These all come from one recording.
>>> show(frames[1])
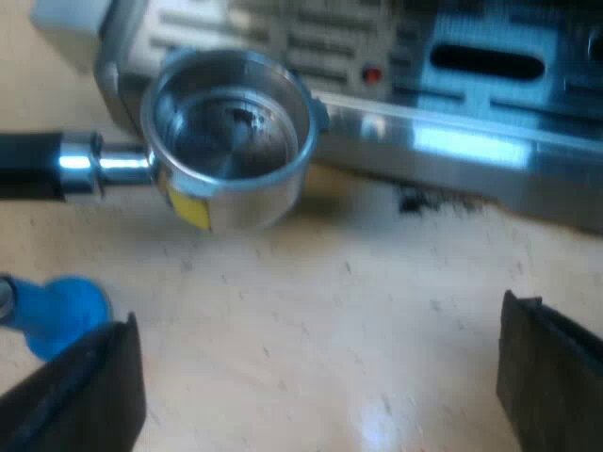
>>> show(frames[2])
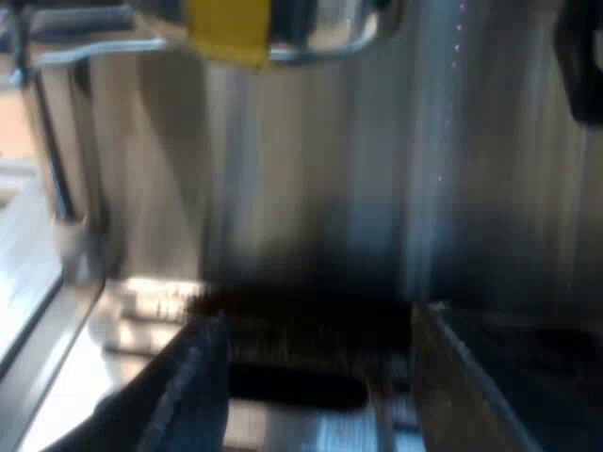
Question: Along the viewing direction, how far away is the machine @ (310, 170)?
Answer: 21.5 centimetres

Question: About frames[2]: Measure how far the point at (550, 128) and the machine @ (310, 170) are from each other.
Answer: 8.5 centimetres

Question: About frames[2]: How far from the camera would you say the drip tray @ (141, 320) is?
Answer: 23.3 centimetres

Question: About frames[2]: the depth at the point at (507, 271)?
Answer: 23.0 centimetres

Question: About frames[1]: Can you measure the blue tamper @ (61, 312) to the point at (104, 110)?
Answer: 14.7 centimetres

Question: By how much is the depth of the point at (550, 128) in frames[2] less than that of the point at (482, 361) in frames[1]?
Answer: 10.0 centimetres

